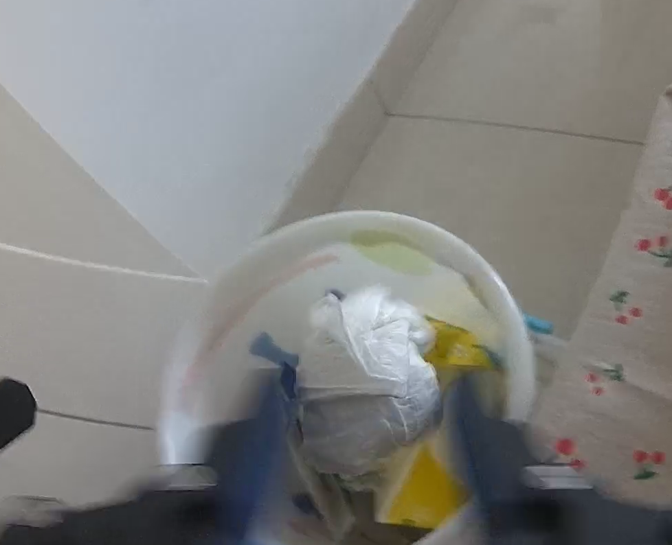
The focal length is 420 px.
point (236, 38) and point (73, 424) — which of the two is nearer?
point (73, 424)

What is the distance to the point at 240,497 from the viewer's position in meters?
0.072

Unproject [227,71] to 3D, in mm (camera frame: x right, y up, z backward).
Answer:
(-121, 216, -492)

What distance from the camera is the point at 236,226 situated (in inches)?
22.04

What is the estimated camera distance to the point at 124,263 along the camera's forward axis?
338 mm

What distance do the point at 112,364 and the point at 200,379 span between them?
121 mm

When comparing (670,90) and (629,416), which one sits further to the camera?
(670,90)

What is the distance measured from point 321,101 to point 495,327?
1.638 feet

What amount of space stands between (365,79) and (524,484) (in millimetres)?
683

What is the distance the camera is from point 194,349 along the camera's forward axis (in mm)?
261

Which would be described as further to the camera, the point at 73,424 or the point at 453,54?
the point at 453,54

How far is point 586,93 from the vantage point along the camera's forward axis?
1.989ft

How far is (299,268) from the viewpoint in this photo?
278 millimetres

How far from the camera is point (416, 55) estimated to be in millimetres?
765

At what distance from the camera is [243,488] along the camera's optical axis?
0.074 m

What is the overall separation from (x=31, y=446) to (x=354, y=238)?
0.269 metres

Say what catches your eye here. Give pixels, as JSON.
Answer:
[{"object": "crumpled white plastic bag", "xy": [370, 386]}]

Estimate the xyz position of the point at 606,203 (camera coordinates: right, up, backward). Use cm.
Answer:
(32.1, 7.9, -51.8)
